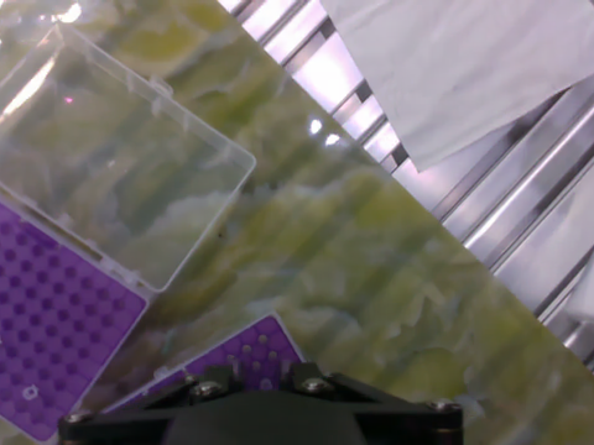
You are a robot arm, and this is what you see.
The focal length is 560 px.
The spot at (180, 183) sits 12.0 inches from the camera.
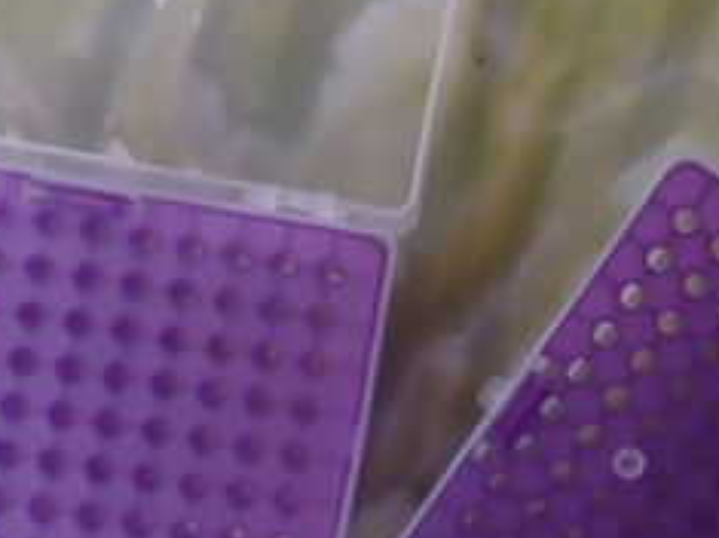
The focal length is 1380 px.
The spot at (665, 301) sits 10.2 inches from the camera.
